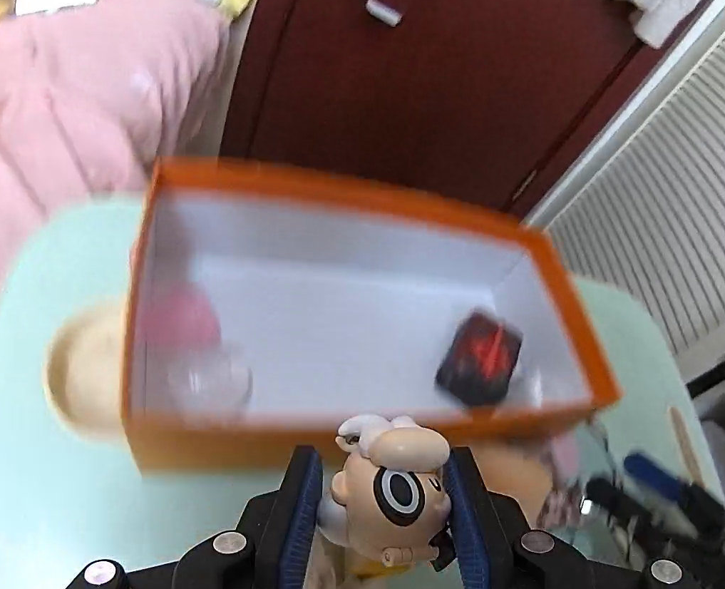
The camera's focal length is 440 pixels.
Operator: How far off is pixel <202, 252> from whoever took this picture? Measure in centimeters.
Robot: Approximately 22.8 cm.
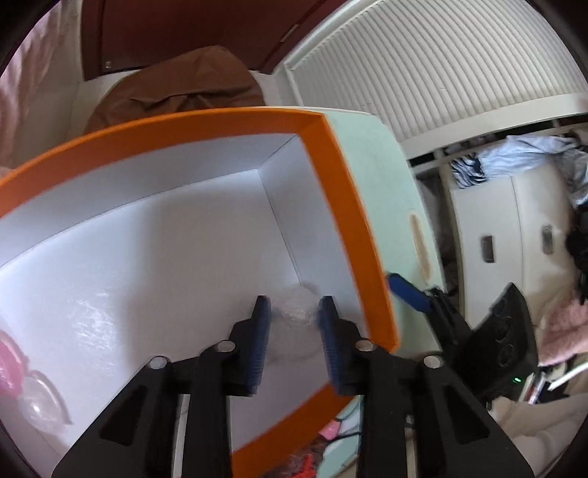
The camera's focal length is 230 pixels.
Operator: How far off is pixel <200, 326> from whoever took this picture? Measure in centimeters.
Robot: Approximately 11.7 cm.
